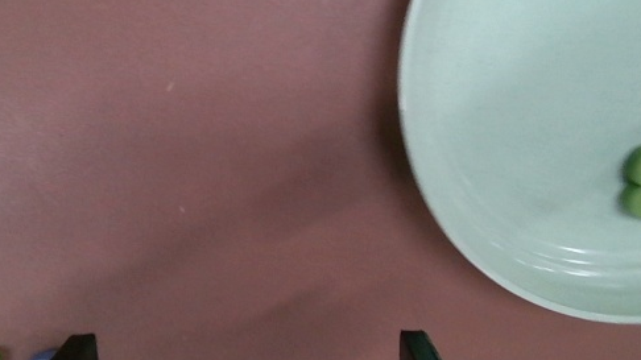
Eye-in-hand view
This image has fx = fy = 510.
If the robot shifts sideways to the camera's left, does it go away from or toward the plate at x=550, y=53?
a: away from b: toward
a
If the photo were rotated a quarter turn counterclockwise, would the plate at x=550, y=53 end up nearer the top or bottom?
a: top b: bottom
a
